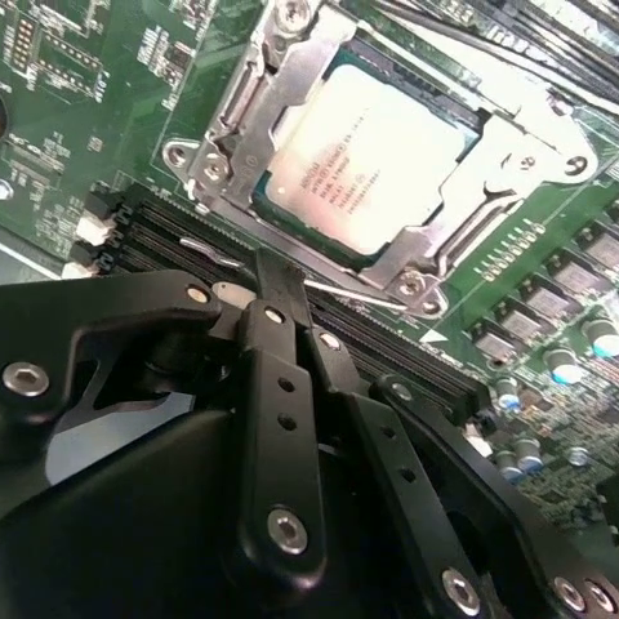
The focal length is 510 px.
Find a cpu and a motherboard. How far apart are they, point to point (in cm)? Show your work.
Cpu: at (372, 163), depth ≈ 13.8 cm
Motherboard: at (81, 76), depth ≈ 15.2 cm
Gap in the image plane ≈ 8.8 cm
Depth gap = 15.2 - 13.8 = 1.4 cm
Distance = √(gap in the image plane² + depth gap²) = √(8.8² + 1.4²) = 8.9 cm
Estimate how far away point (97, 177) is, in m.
0.171
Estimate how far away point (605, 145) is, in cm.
12.7
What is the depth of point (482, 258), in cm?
15.4
